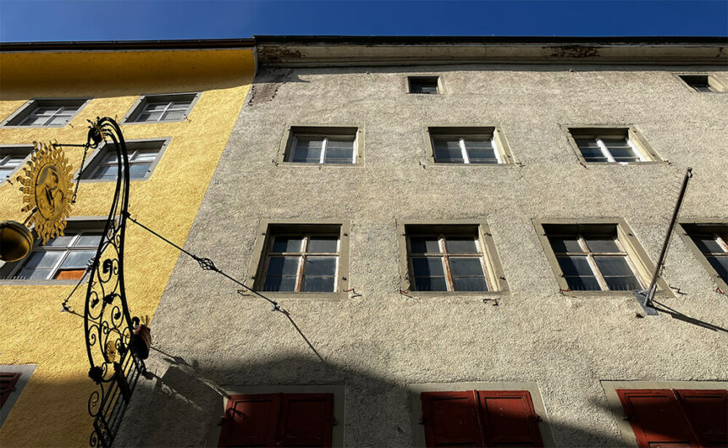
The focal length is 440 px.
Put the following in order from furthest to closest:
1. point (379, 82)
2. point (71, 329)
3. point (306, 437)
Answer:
1. point (379, 82)
2. point (71, 329)
3. point (306, 437)

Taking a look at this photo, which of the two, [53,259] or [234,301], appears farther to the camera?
[53,259]

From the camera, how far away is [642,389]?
4.73m

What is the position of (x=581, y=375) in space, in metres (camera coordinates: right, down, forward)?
(2.42, 1.68, 4.86)

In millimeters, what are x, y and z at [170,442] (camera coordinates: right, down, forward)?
(-1946, 2197, 4402)

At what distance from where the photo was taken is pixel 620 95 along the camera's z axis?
33.1 feet

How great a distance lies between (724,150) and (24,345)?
1170cm

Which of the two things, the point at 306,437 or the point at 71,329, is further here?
the point at 71,329

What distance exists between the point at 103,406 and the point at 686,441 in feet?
19.2

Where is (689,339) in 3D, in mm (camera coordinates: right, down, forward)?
(3894, 1377, 5234)

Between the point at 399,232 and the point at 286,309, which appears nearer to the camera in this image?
the point at 286,309

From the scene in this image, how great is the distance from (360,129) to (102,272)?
5325 mm

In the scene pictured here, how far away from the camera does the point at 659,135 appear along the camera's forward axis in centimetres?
879

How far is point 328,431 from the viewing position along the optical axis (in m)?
4.41

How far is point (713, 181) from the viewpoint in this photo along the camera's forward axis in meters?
7.56

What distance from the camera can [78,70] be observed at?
11.7m

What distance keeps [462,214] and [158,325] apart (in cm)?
464

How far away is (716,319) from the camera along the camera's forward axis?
543 cm

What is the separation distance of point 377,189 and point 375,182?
0.19 metres

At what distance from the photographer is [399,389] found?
4.77 metres

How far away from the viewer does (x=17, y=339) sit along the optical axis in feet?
17.7

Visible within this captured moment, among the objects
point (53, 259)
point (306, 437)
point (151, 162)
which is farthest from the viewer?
point (151, 162)

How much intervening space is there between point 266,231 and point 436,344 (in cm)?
311
